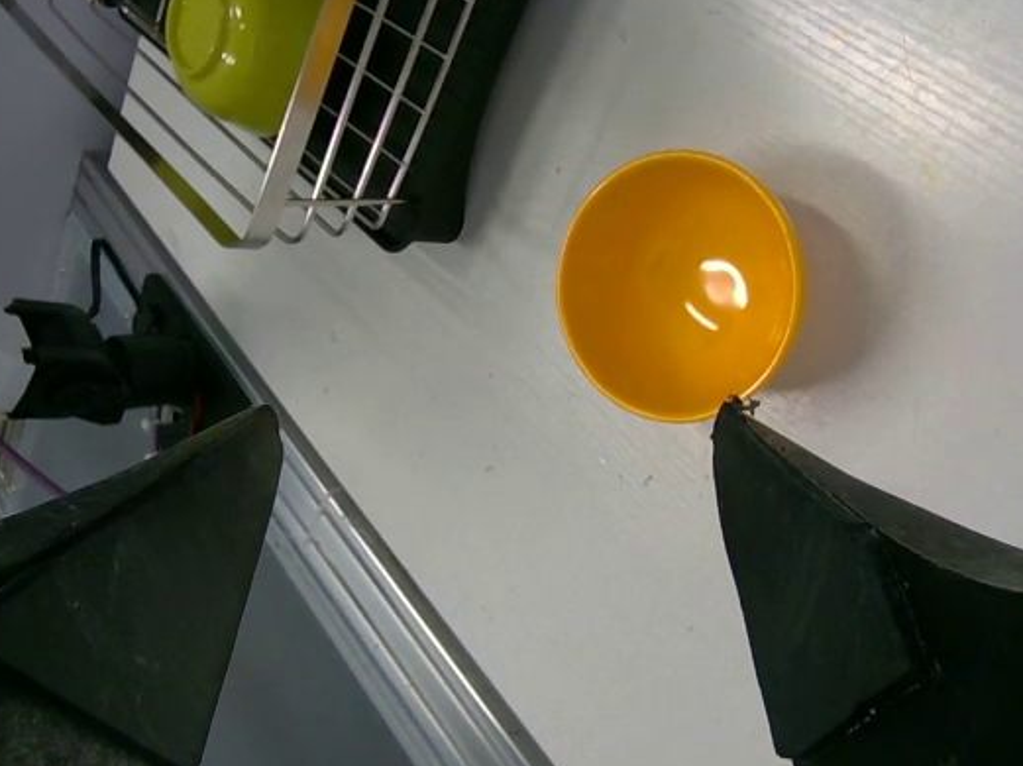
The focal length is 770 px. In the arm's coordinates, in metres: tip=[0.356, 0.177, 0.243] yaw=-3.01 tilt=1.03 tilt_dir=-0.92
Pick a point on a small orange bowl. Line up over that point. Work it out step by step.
Small orange bowl: at (682, 275)
Spot straight below the gripper: (859, 358)
Offset right in the image ≈ -0.073 m
Offset up in the image ≈ 0.036 m
Image right, in the arm's axes = (cos(yaw), sin(yaw)) = (cos(-3.01), sin(-3.01)) = (-0.991, -0.131)
Image up, in the arm's axes = (-sin(yaw), cos(yaw)) = (0.131, -0.991)
Move = offset right × image right + offset up × image up = -0.073 × (-0.991, -0.131) + 0.036 × (0.131, -0.991) = (0.077, -0.026) m
New position = tip + move = (0.356, 0.177) + (0.077, -0.026) = (0.433, 0.151) m
Length of the move = √(0.077² + (-0.026)²) = 0.081 m
Already lined up (within 0.02 m)? 0.081 ≥ 0.02, so no
